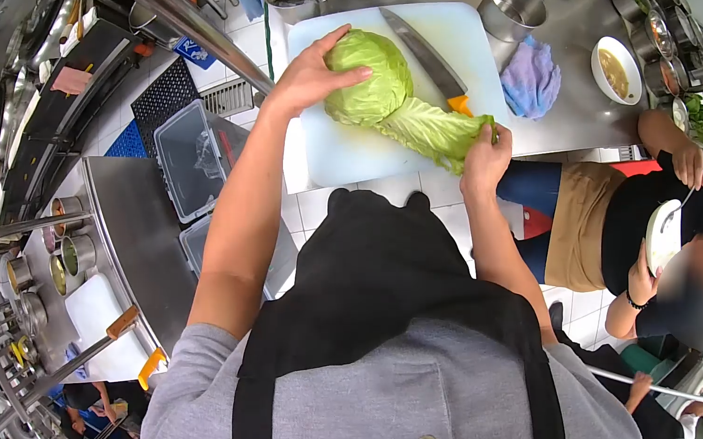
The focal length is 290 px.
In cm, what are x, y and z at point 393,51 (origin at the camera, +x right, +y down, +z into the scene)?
(5.6, -24.1, 35.9)

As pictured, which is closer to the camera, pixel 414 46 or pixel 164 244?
pixel 414 46

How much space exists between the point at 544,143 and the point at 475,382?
552mm

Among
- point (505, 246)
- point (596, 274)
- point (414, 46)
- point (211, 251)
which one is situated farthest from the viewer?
point (596, 274)

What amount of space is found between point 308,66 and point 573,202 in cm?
79.3

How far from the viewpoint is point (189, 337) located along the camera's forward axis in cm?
22.2

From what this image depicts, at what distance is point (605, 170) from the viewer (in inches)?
24.10

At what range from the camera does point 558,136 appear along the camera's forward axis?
1.659 ft

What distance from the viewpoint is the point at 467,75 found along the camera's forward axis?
0.458 metres

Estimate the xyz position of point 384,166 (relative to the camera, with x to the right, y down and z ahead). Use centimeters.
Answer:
(5.8, -9.4, 50.5)

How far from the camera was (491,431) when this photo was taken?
126 mm

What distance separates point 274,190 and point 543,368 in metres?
0.340

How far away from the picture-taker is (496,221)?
363 millimetres

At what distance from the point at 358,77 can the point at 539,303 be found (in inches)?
15.61

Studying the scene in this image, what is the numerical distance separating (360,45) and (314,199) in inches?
43.09

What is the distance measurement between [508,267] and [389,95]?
29.1 cm

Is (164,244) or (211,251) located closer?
(211,251)

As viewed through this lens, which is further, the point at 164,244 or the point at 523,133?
the point at 164,244

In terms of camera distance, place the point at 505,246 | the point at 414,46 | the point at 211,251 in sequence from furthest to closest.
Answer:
the point at 414,46
the point at 505,246
the point at 211,251

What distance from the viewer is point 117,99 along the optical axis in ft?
4.626

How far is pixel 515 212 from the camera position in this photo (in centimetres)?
138.8

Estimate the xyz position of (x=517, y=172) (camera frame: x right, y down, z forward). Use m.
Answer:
(0.470, -0.135, 0.718)

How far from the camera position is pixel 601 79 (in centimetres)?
40.5
